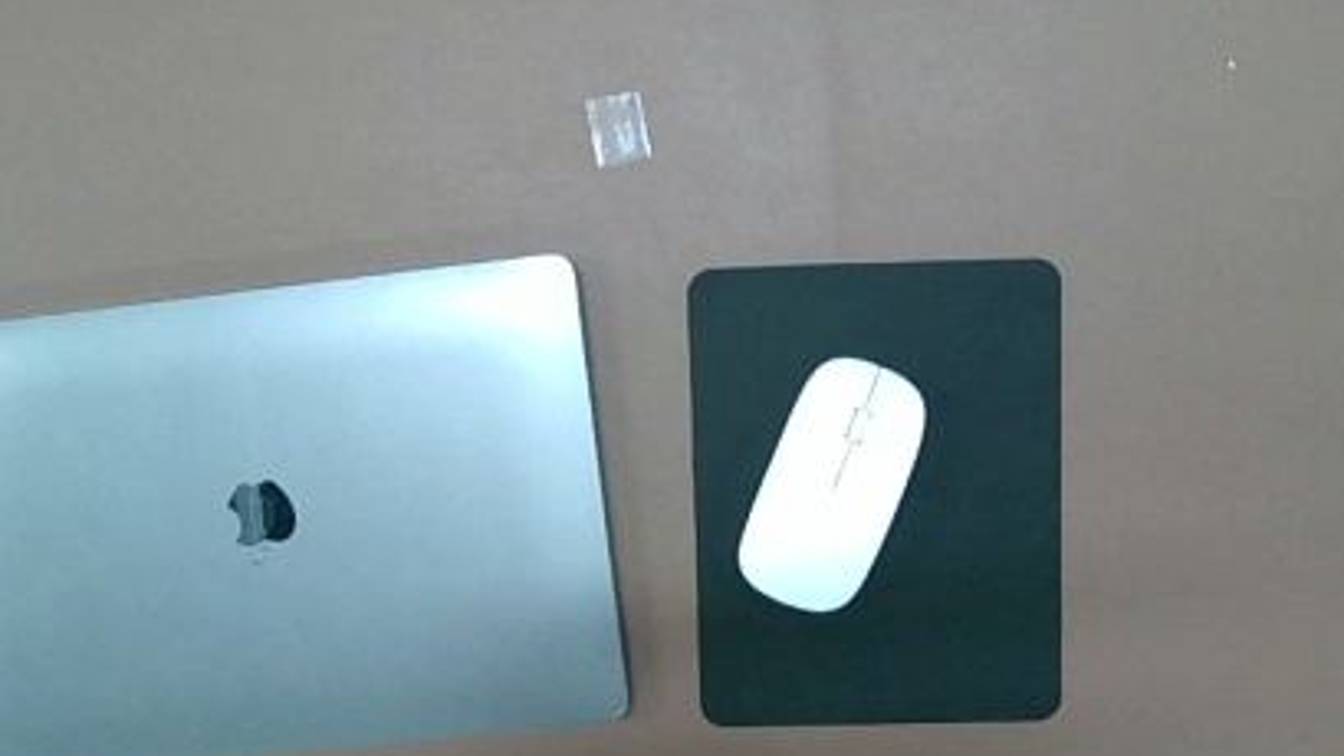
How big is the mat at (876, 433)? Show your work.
Real span ≈ 20.6 cm
Endpoints: (873, 263), (883, 723)
Apparent span = √((883 − 873)² + (723 − 263)²) = 460 px
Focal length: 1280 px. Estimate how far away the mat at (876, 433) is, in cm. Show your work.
Distance = focal length × real span / apparent span = 1280 × 20.6 / 460 = 57.3 cm
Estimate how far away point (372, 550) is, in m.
0.57
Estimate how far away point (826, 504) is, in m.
0.57
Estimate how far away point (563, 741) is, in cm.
58.5
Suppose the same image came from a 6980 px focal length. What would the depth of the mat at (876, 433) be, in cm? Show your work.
Distance = focal length × real span / apparent span = 6980 × 20.6 / 460 = 312.6 cm
